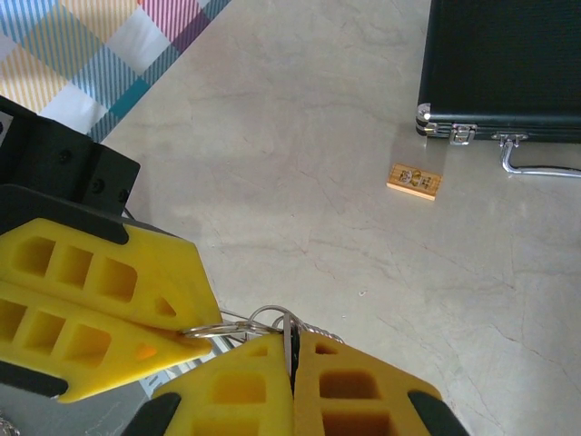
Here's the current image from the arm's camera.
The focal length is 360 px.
What's the small wooden block's width?
3.0 cm.
Next: overall length of the small wooden block.
5.8 cm.
Estimate how far from the lens the black case at pixel (x=501, y=74) is.
38.4 cm.
How far away from the viewer does the small wooden block sit?
43.3 cm.
If you measured straight from the black case at pixel (x=501, y=74) to the small wooden block at pixel (x=412, y=181) with a ruler, what would you get?
14.5 cm.
